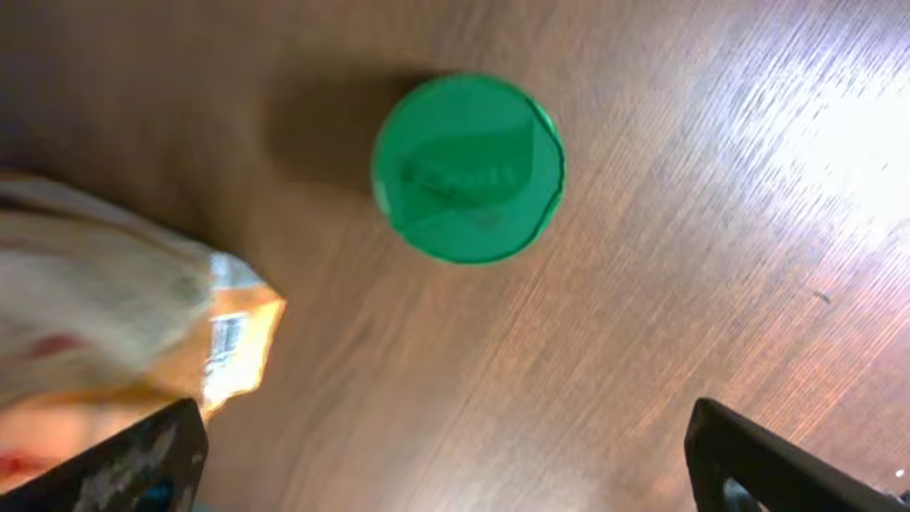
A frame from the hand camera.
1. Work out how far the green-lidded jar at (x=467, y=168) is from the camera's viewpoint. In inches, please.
6.2 in.
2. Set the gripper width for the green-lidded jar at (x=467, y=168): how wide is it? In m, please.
0.065 m.
